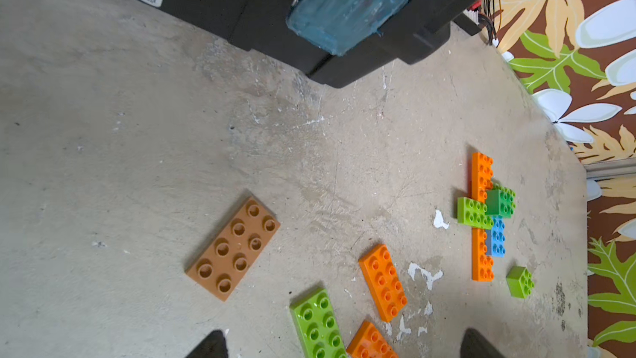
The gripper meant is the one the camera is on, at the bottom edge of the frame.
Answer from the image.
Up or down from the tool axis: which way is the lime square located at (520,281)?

For pointing at the lime square located at (520,281), the required vertical shift in the gripper frame is down.

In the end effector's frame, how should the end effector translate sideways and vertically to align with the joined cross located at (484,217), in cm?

Move the gripper 18.0 cm right and 11.7 cm down.

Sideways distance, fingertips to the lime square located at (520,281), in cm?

25.7 cm right or so.

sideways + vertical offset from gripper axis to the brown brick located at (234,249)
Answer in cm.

The alignment correction needed for the brown brick located at (234,249) in the gripper's frame is 7.9 cm left and 4.1 cm down.

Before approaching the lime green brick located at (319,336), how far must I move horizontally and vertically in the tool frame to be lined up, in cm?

Shift 2.2 cm left and 11.9 cm down.

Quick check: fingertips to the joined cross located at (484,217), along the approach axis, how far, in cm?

25.4 cm forward.

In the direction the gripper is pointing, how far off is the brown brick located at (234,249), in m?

0.098 m along the approach axis.

